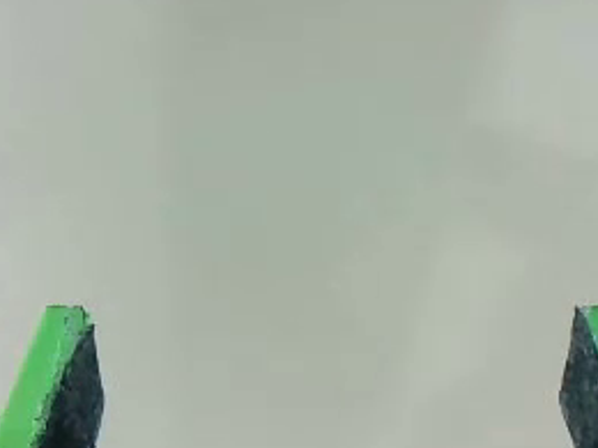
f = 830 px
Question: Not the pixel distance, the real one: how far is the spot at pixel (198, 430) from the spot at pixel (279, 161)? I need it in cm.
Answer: I get 12.4 centimetres.

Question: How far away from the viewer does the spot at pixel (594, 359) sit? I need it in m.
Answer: Roughly 0.124 metres.

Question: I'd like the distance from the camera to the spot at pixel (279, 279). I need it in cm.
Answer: I'd say 35.0 centimetres.

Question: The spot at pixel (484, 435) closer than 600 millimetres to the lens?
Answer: yes

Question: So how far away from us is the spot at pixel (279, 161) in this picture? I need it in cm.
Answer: The spot at pixel (279, 161) sits about 34.3 centimetres away.

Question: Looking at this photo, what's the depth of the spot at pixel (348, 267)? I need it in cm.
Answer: 34.7 centimetres, roughly.

